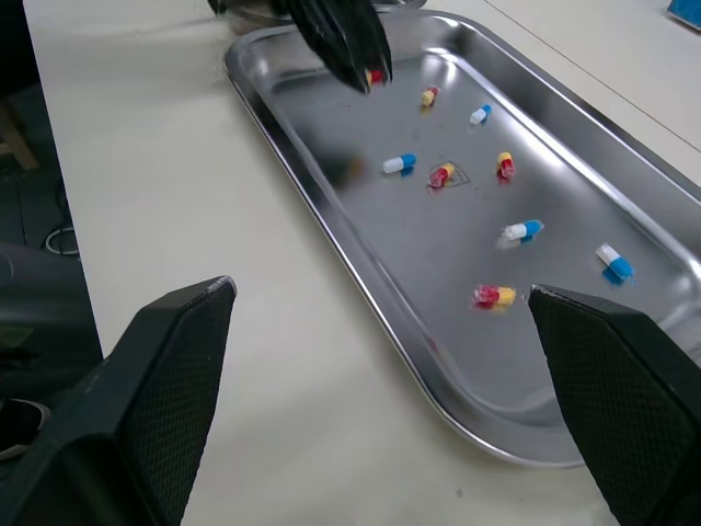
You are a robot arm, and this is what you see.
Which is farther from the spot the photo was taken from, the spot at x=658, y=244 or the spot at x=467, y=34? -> The spot at x=467, y=34 is deeper.
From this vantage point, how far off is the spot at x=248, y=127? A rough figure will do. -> 10 in, roughly.
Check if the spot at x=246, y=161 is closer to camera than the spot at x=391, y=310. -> No
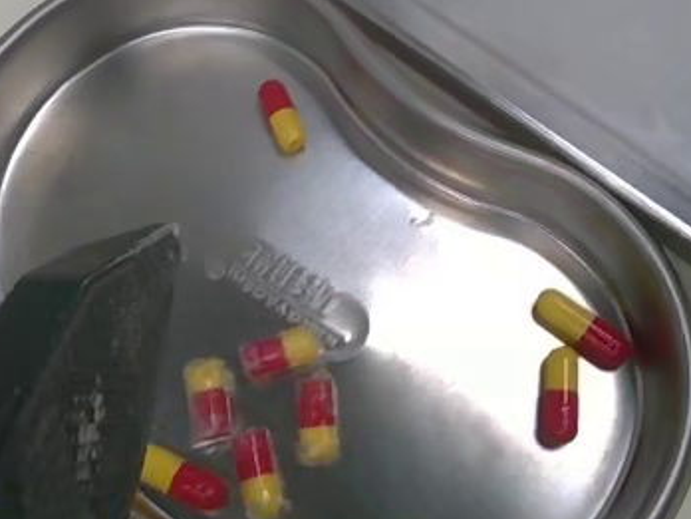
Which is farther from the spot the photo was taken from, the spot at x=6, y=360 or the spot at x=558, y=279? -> The spot at x=558, y=279 is deeper.
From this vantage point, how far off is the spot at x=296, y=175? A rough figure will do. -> 8 in, roughly.
